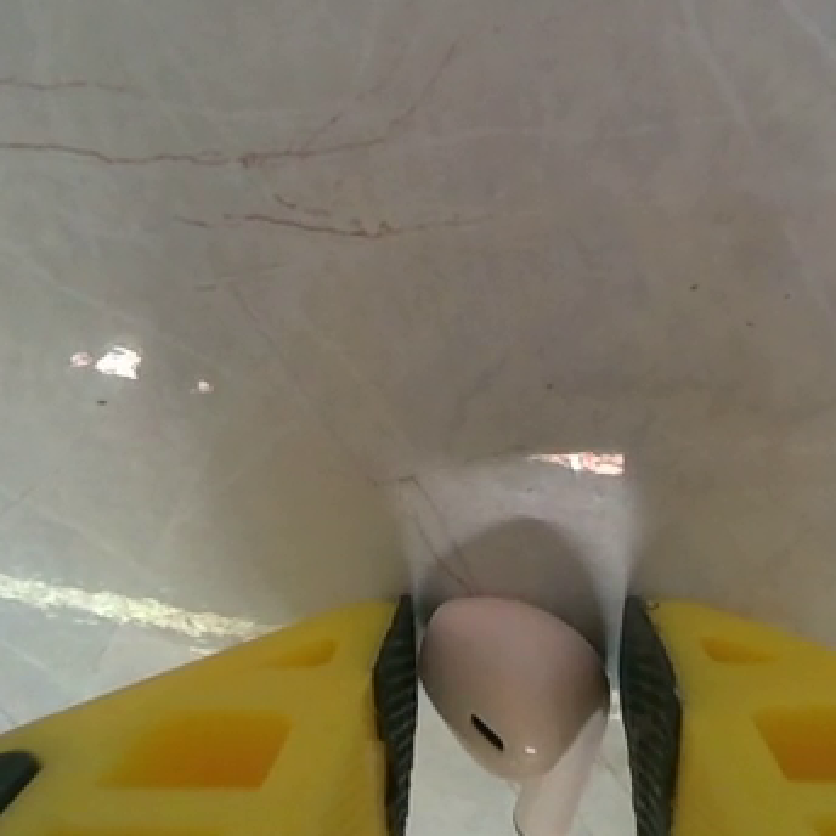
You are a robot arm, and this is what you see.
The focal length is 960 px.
### Depth of the pale pink earbud from the viewer? Round it.
8cm.

### I'm wondering whether the pale pink earbud is less wide than 3cm. (Y/N)
Y.

